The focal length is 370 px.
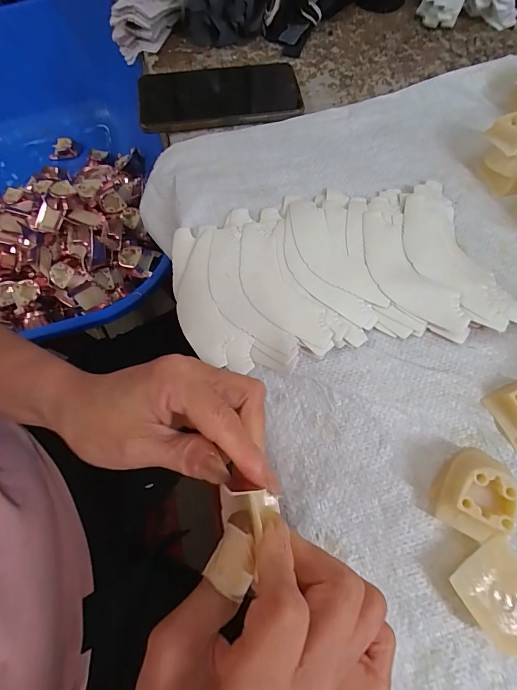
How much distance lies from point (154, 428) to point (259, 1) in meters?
0.45

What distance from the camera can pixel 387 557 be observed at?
0.24m

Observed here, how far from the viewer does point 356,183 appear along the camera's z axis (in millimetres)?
318

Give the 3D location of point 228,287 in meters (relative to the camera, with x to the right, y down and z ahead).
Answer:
(-0.023, -0.047, 0.284)

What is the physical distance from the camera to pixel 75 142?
0.64 meters

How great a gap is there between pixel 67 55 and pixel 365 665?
85.8 cm

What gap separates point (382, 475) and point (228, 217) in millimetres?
227

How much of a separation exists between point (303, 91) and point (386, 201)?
0.17m

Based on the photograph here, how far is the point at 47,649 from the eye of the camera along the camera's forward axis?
25.3 cm

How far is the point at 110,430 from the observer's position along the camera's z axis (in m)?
0.20

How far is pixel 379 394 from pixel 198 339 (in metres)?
0.14

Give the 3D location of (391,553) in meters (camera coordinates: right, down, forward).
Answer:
(0.080, 0.122, 0.242)

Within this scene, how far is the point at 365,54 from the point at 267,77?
4.87 inches

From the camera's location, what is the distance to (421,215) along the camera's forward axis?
0.30 metres

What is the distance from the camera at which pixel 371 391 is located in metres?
0.27

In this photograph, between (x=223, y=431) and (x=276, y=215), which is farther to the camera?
(x=276, y=215)

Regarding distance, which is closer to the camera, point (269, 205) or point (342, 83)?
point (269, 205)

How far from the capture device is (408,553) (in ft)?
0.79

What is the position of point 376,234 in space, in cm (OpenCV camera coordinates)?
(9.7, -9.3, 29.2)

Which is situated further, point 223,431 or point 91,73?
point 91,73

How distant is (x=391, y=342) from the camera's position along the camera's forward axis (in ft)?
0.91

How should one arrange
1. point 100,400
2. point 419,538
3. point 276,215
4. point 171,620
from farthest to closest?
point 276,215 → point 419,538 → point 100,400 → point 171,620

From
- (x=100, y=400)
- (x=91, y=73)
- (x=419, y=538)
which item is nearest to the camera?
(x=100, y=400)
